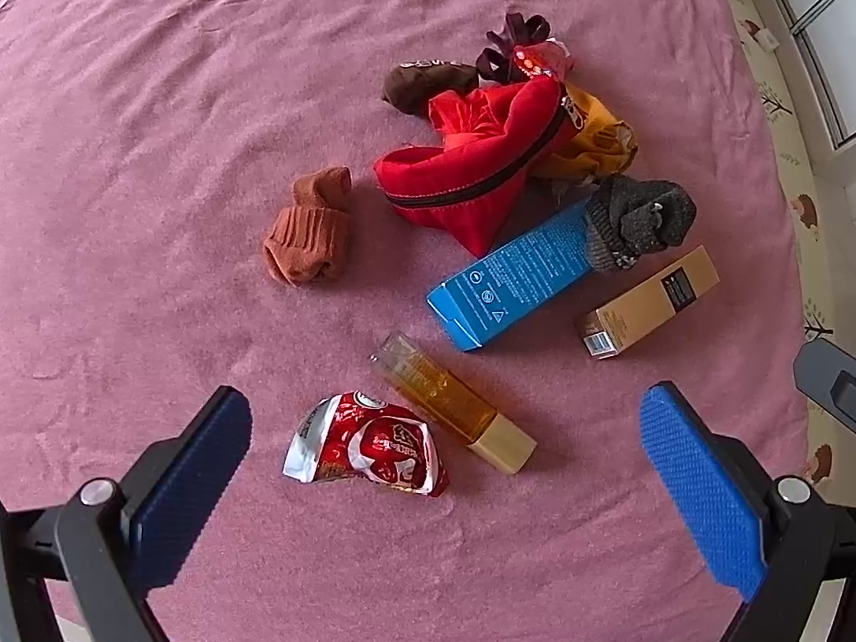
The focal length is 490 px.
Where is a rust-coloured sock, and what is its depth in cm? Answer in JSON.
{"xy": [309, 241], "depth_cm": 30.4}
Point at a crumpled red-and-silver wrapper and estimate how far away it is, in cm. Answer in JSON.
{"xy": [365, 448], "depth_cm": 27.5}
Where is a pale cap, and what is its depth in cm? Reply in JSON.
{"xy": [504, 447], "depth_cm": 29.3}
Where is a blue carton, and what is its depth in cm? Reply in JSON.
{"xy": [510, 280], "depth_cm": 30.7}
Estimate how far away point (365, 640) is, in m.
0.248
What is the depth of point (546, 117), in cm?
27.1
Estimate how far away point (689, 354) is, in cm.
36.8
